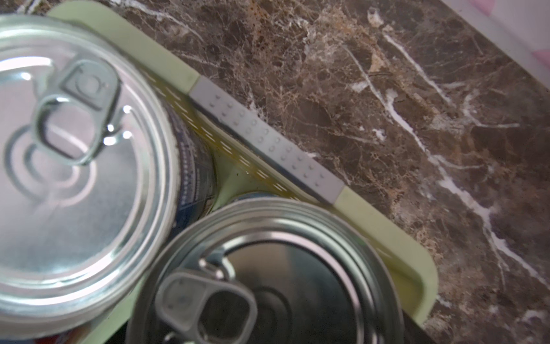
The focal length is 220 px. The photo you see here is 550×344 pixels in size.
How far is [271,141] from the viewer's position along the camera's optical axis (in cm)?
9.8

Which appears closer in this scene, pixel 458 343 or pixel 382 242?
pixel 382 242

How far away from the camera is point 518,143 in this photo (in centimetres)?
21.2

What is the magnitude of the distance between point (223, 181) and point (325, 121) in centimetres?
9.7

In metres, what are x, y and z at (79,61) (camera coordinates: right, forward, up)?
(-0.056, 0.060, 0.029)

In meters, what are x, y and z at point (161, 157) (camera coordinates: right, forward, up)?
(-0.034, 0.064, 0.004)

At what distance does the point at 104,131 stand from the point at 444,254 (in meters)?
0.254

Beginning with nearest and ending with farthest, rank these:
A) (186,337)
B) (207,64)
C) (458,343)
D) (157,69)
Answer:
(186,337)
(157,69)
(207,64)
(458,343)

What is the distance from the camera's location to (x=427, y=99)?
0.663 feet

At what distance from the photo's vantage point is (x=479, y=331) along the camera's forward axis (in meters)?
0.201

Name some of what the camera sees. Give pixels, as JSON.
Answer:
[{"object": "silver-topped can", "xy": [266, 289]}]

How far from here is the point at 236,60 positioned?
0.181m

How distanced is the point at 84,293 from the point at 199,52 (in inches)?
6.71

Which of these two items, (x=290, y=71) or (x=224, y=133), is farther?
(x=290, y=71)

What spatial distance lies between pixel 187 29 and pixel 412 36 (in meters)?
0.191

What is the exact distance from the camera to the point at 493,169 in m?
0.208

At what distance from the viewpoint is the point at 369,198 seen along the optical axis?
192 mm

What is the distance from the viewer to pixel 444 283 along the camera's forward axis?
198 mm
